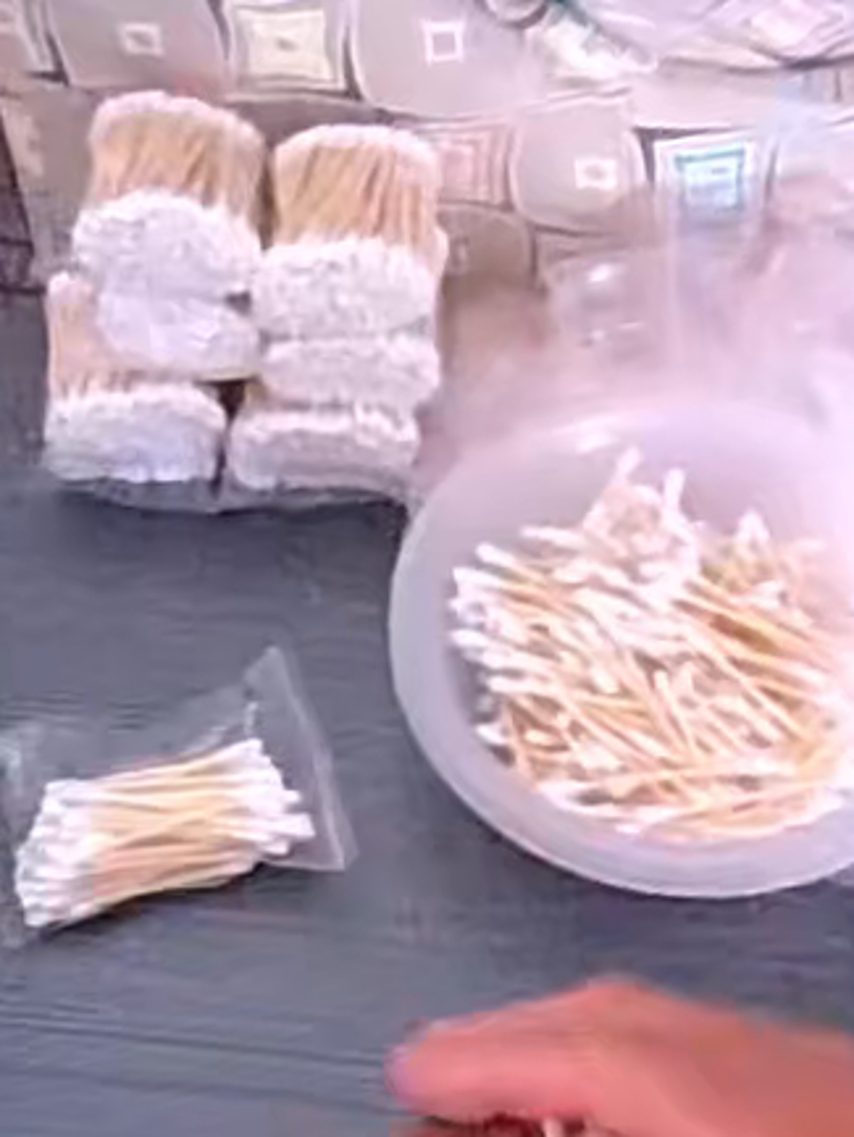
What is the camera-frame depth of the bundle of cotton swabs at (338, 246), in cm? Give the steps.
Opposite edges: (347, 124), (347, 337)
Physical span across the line of sight ≈ 7.2 cm
Apparent span = 337 - 124 = 213 px
Focal length ≈ 1720 px
Distance from the camera = focal length · physical span / apparent span = 1720 · 7.2 / 213 = 58.1 cm
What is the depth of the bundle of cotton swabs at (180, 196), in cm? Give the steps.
Opposite edges: (162, 92), (162, 292)
Physical span across the line of sight ≈ 6.8 cm
Apparent span = 292 - 92 = 200 px
Distance from the camera = focal length · physical span / apparent span = 1720 · 6.8 / 200 = 58.5 cm
